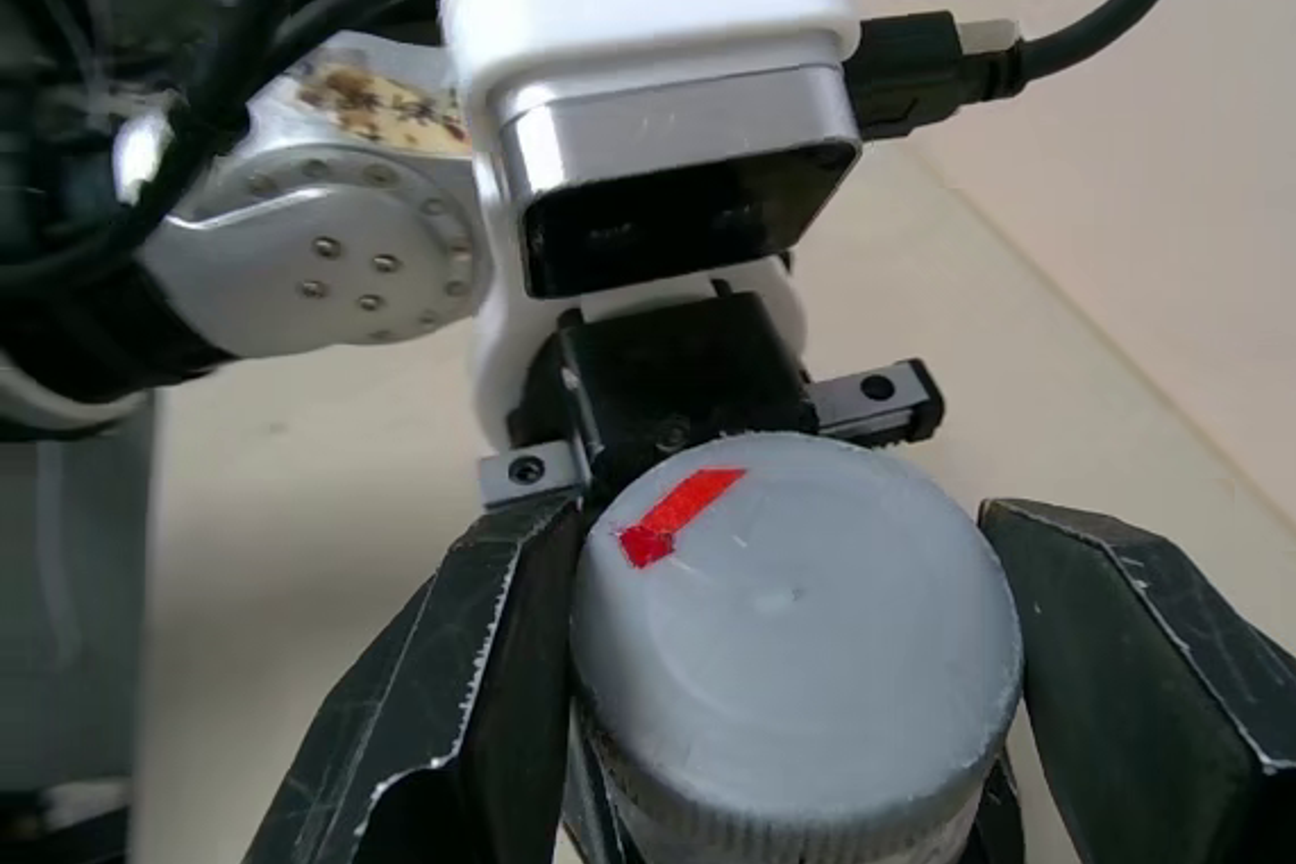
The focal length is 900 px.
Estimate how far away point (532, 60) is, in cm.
9.8
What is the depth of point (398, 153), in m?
0.166
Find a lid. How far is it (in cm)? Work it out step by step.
Position in the image: (788, 645)
Edge pixels: (571, 643), (1016, 706)
Size in the image = √((1016 - 571)² + (706 - 643)²) = 449 px
Real size ≈ 4.4 cm
Distance from the camera = focal length · real size / size in the image = 900 · 4.4 / 449 = 8.8 cm
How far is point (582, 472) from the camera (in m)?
0.138
